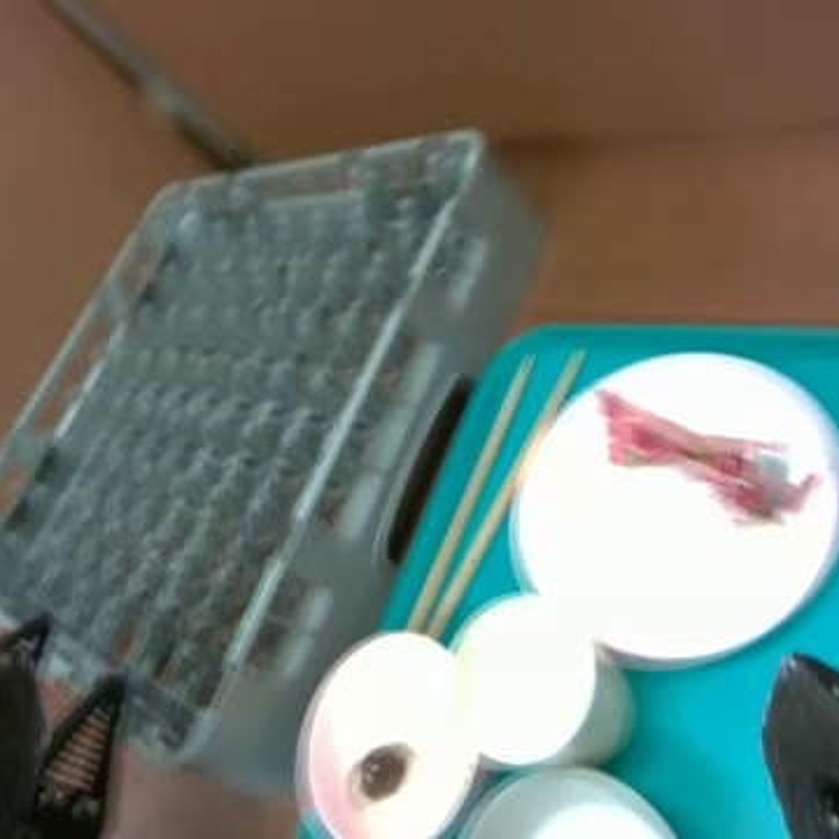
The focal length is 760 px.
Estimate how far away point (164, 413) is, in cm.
78.8
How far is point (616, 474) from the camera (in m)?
0.477
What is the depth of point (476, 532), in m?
0.520
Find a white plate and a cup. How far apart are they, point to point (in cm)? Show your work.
White plate: at (684, 581), depth ~ 42.1 cm
Cup: at (544, 700), depth ~ 35.7 cm
Difference in the image plane ~ 9.9 cm
Depth difference = 42.1 - 35.7 = 6.4 cm
Distance = sqrt(difference in the image plane**2 + depth difference**2) = sqrt(9.9**2 + 6.4**2) = 11.8 cm
